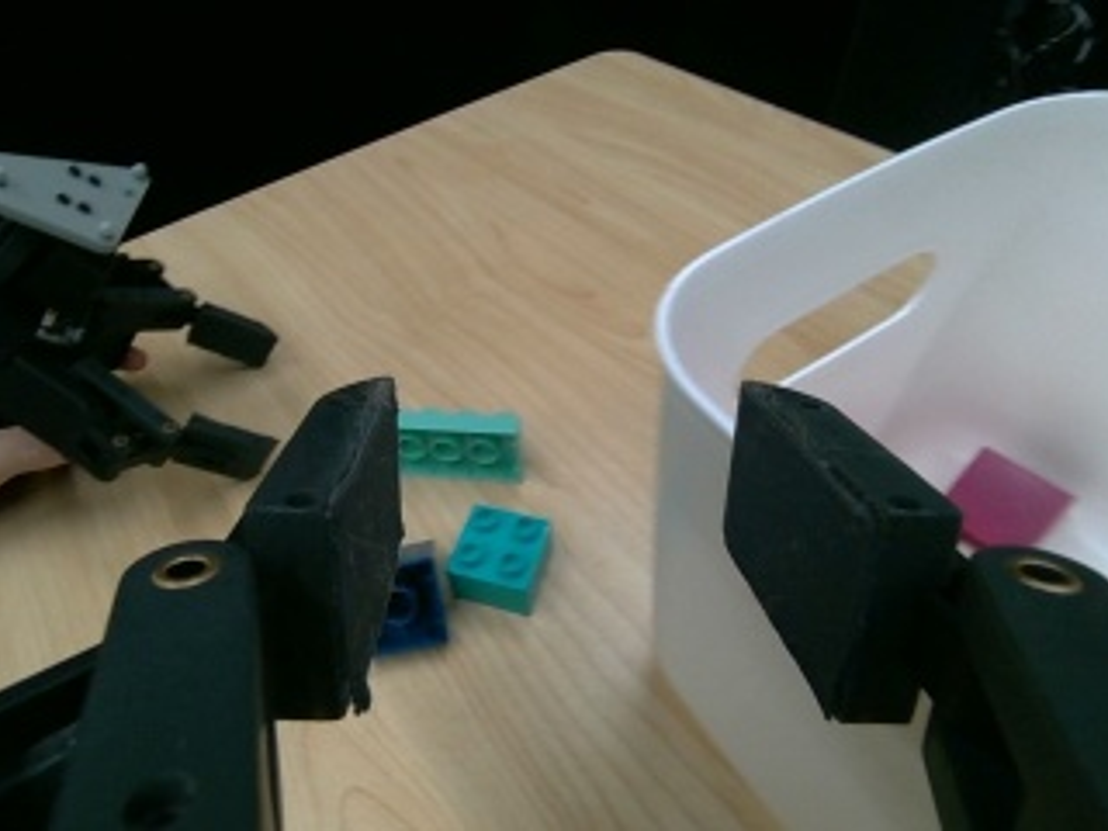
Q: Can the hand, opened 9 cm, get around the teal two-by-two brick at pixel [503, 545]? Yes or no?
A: Yes.
